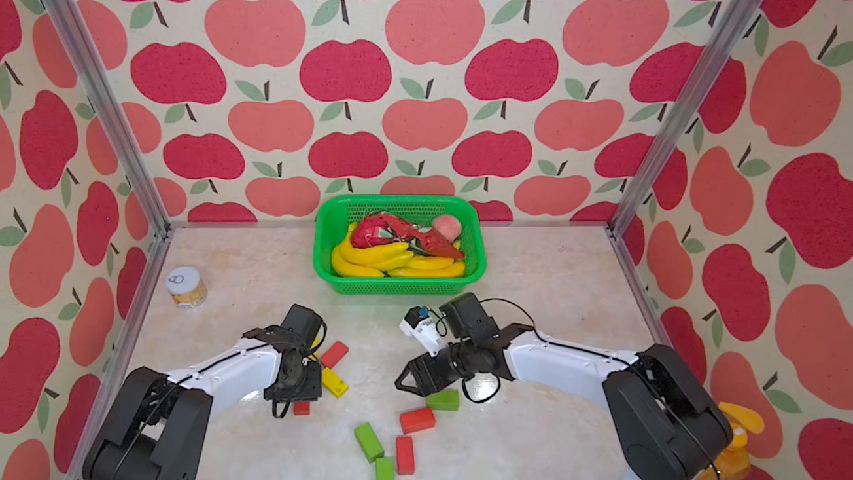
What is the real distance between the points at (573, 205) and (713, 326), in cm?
43.1
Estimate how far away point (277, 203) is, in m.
1.23
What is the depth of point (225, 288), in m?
1.11
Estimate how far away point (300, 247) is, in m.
1.20
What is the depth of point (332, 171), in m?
1.15
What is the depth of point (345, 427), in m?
0.90
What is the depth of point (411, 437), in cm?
87.4
